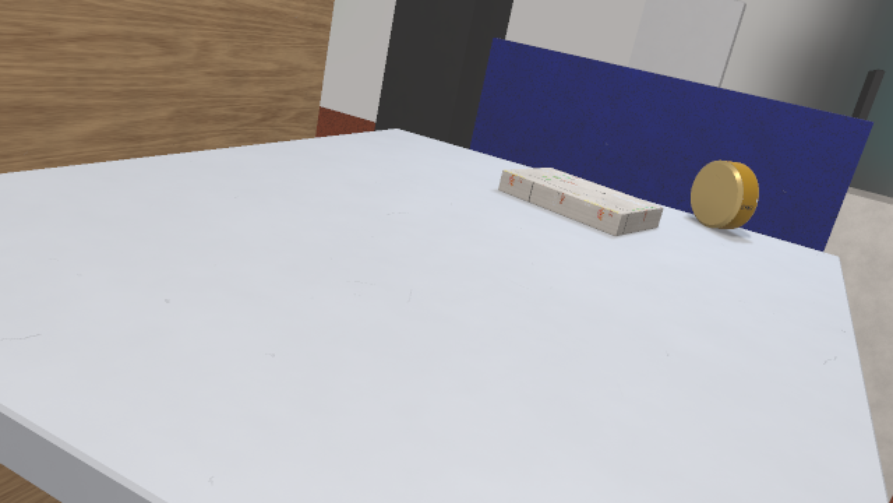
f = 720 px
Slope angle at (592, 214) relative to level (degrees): 90
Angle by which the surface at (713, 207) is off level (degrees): 90
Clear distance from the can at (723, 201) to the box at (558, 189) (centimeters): 9.3
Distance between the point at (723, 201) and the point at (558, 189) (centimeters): 22.1
